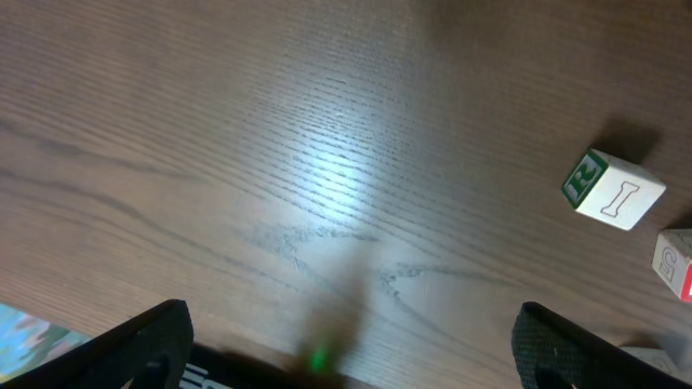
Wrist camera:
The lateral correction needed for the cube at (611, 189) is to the right.
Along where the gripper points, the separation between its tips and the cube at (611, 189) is four inches.
